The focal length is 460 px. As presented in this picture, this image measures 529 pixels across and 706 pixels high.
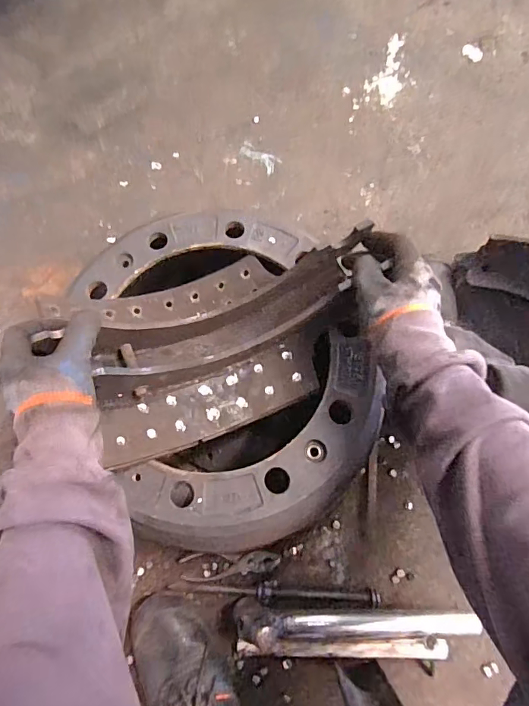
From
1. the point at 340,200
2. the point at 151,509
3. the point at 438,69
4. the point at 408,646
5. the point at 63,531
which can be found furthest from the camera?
the point at 438,69

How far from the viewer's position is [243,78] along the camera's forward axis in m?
1.029

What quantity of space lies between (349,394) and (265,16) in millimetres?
1037

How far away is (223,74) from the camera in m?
1.032

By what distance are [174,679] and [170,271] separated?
0.558 m

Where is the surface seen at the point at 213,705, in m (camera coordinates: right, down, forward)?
(-0.064, 0.419, 0.588)

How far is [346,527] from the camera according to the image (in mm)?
746

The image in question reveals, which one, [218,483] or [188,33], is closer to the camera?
[218,483]

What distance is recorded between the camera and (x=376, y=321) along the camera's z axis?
0.451 meters

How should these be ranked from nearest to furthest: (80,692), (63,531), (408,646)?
(80,692)
(63,531)
(408,646)

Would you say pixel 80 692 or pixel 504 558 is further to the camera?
pixel 504 558

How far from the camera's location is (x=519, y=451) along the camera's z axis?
1.202 feet

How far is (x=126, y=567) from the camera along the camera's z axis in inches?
14.77

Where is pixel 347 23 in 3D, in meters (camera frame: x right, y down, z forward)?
(0.202, -0.810, 1.089)

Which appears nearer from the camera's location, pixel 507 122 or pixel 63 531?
pixel 63 531

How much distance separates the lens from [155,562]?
2.335 ft

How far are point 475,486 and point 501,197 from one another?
0.758 meters

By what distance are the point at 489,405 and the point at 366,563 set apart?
43.8 cm

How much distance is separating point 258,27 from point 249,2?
10.0 cm

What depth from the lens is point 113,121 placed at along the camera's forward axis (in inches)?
38.18

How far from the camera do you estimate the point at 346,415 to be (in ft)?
1.777

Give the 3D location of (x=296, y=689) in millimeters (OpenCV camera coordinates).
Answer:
(40, 455, 678)

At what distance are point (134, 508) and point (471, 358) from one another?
36.4cm
